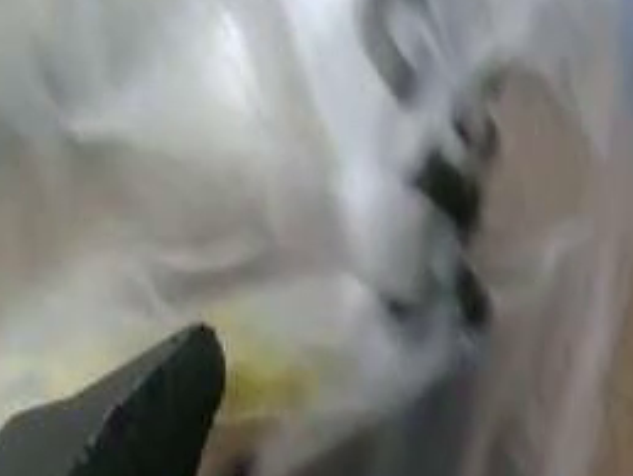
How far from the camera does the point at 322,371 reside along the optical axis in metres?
0.135

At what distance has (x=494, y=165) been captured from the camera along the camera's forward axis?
14.7cm

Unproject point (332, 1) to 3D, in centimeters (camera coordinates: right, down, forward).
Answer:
(0.4, -3.0, 14.3)

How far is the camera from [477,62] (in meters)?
0.149

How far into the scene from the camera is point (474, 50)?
0.149 meters

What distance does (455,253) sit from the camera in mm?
140

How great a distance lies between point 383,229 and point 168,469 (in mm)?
49

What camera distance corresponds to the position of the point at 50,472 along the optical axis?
8.4 cm

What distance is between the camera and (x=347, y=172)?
137mm

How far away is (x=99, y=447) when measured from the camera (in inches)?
3.48

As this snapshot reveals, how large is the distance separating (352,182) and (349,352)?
0.021 metres

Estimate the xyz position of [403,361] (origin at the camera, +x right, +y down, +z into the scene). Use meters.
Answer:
(0.015, 0.016, 0.135)

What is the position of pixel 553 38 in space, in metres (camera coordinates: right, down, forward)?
(0.048, -0.031, 0.160)

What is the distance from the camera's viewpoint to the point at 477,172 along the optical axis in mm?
144
